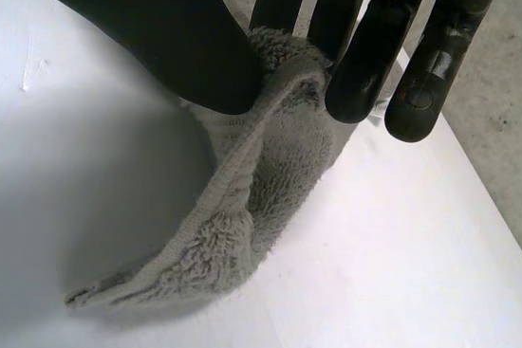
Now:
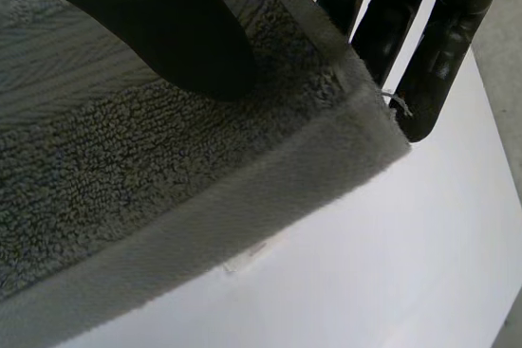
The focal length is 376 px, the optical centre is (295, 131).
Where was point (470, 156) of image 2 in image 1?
out of view
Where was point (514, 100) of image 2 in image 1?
out of view
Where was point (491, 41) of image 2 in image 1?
[500, 174]
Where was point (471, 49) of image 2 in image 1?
[482, 184]
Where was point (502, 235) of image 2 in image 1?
out of view
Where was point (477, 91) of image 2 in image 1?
[501, 227]
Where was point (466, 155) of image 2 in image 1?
out of view
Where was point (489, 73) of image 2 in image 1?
[506, 206]
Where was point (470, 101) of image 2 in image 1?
[500, 240]
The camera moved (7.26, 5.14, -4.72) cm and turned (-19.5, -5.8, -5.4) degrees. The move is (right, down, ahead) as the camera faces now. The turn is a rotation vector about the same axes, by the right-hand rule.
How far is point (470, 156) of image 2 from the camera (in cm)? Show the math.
In image 1: out of view, so can't triangulate
Depth ≈ 53.2 cm
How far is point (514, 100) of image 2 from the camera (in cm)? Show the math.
In image 1: out of view, so can't triangulate
Depth ≈ 60.5 cm
